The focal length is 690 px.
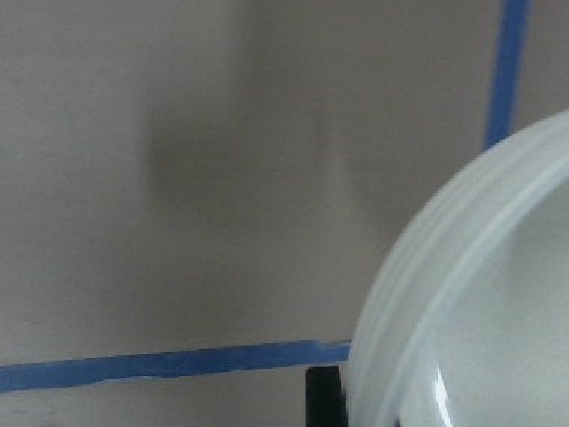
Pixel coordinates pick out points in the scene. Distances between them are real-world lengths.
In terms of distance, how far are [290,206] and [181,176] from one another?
0.124 feet

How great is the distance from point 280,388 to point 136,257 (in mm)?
72

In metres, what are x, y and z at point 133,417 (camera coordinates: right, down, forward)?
(-0.053, 0.071, 0.248)

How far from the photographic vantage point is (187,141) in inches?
8.68

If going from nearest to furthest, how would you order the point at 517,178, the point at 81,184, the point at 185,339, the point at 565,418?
the point at 517,178, the point at 565,418, the point at 81,184, the point at 185,339

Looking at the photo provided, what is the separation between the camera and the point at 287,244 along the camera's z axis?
0.780ft

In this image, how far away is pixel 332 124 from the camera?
227 mm

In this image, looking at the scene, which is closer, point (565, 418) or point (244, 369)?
point (565, 418)

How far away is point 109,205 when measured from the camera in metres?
0.22

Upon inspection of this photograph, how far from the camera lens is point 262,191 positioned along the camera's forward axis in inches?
9.06

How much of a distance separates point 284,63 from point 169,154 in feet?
0.15

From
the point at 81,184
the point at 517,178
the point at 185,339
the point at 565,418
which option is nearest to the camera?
the point at 517,178

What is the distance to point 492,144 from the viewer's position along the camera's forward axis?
0.24 meters

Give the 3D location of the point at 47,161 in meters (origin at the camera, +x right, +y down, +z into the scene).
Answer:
(-0.074, -0.016, 0.216)

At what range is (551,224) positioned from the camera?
186 mm

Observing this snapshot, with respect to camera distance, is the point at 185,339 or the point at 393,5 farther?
the point at 185,339

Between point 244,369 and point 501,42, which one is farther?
point 244,369

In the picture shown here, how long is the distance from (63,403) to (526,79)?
19.4 cm

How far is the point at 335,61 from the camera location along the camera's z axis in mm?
221

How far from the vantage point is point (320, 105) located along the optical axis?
22.5 cm

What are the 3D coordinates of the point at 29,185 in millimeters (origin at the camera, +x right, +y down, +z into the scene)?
(-80, -9, 217)

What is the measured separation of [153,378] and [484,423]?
4.39 inches

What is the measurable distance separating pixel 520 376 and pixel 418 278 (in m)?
0.09
